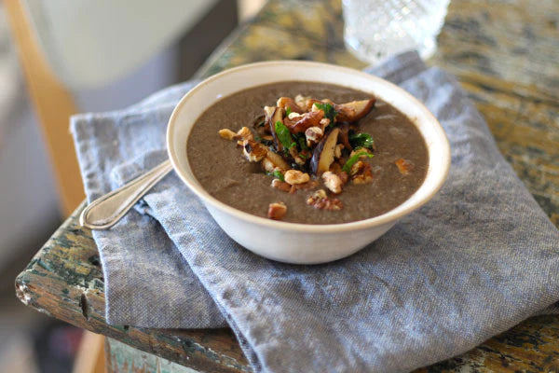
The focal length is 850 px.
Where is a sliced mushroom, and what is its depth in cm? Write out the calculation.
Pixel: (324, 153)
Edges: (315, 173), (335, 128)
Span in pixels = √((335 - 315)² + (173 - 128)²) = 49 px
Physical span ≈ 2.7 cm
Depth = focal length × physical span / span in pixels = 850 × 2.7 / 49 = 46.8 cm
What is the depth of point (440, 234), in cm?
48.5
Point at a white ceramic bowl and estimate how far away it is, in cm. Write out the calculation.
Pixel: (284, 231)
Edges: (167, 142), (441, 184)
Span in pixels = √((441 - 167)² + (184 - 142)²) = 277 px
Physical span ≈ 14.8 cm
Depth = focal length × physical span / span in pixels = 850 × 14.8 / 277 = 45.4 cm
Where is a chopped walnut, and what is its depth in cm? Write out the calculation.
Pixel: (323, 201)
Edges: (307, 198), (343, 206)
Span in pixels = √((343 - 307)² + (206 - 198)²) = 37 px
Physical span ≈ 1.9 cm
Depth = focal length × physical span / span in pixels = 850 × 1.9 / 37 = 43.6 cm
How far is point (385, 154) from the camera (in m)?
0.483
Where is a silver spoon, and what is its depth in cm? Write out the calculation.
Pixel: (121, 199)
Edges: (82, 226), (170, 164)
Span in pixels = √((170 - 82)² + (226 - 164)²) = 108 px
Physical span ≈ 6.2 cm
Depth = focal length × physical span / span in pixels = 850 × 6.2 / 108 = 48.8 cm
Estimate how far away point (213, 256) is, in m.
0.461
